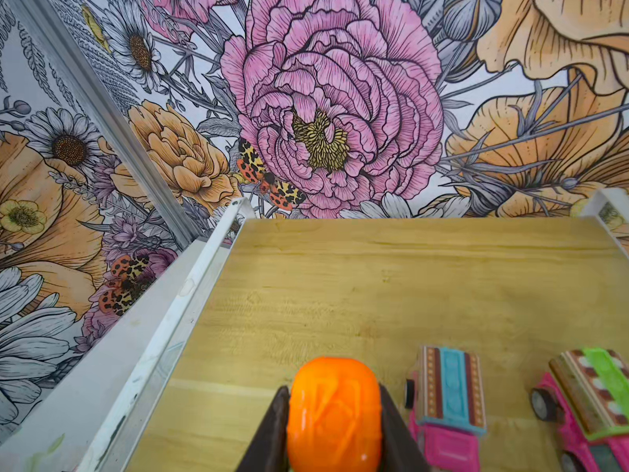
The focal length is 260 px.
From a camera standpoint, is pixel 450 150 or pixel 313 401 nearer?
pixel 313 401

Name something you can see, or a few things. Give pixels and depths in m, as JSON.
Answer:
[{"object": "orange-topped truck", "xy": [334, 425], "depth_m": 0.069}]

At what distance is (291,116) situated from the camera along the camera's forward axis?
422 millimetres

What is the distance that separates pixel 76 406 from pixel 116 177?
44.6cm

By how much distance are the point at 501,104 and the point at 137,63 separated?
0.572 m

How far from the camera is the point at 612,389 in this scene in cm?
9.2

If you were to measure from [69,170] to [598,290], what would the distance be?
0.802m

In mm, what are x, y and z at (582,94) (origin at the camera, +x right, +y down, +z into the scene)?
(265, -130, 250)

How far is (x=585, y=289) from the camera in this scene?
0.152 m

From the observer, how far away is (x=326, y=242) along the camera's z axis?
219mm

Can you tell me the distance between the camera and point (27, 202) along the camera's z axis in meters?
0.526

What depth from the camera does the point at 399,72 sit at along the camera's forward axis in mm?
316

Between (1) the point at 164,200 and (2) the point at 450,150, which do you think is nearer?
(2) the point at 450,150

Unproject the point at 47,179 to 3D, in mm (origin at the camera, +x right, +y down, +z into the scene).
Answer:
(-504, -99, 545)

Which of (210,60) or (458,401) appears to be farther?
(210,60)

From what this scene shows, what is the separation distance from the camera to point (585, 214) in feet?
0.622

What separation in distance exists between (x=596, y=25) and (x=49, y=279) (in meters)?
0.890

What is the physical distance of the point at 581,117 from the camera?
26.0 cm
